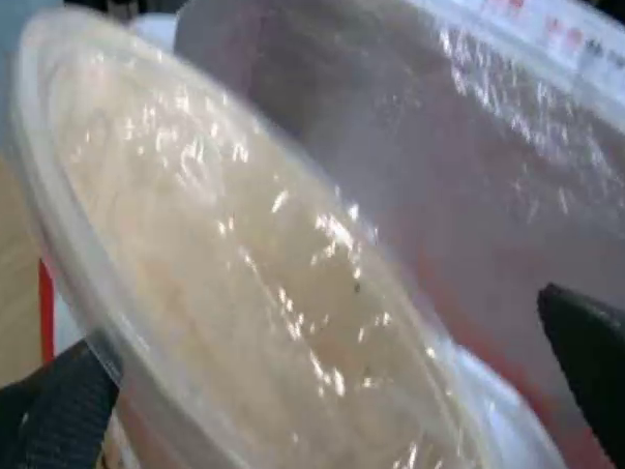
### What's the z-distance of the point at (x=443, y=47) from the camera? A rough figure will do.
Roughly 30 cm.

### Depth of the point at (x=24, y=259) from the viewer? A rough figure will do.
Roughly 47 cm.

### depth check: the point at (x=365, y=156) vs the point at (x=4, y=28), which is farther
The point at (x=4, y=28).

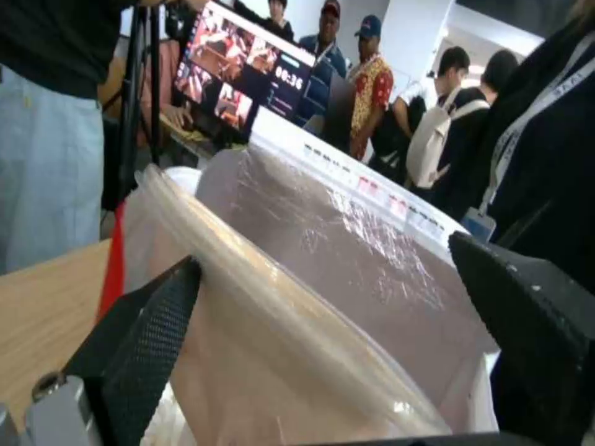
### What's the z-distance of the point at (x=326, y=266) from the camera? A rough figure will do.
Roughly 33 cm.

### Depth of the point at (x=61, y=211) from the viewer? A rough figure will do.
Roughly 72 cm.

### depth check: the point at (x=274, y=60) vs the point at (x=487, y=31), which is farther
The point at (x=487, y=31).

